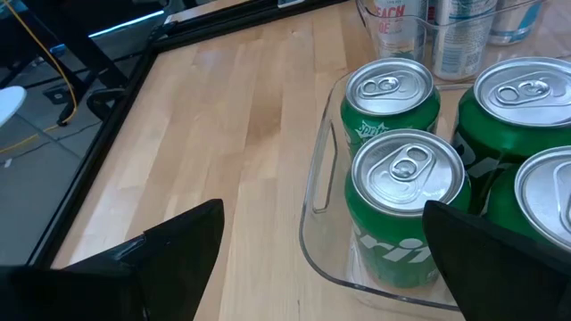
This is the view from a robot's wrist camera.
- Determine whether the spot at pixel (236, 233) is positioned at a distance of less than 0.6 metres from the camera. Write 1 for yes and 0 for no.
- 1
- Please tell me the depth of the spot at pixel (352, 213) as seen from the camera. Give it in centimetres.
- 15.9 centimetres
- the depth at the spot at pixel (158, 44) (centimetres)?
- 60.2 centimetres
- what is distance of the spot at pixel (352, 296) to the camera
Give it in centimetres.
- 23.3 centimetres
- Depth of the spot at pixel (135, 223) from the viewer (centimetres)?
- 34.6 centimetres
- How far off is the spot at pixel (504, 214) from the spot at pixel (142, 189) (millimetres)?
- 383 millimetres
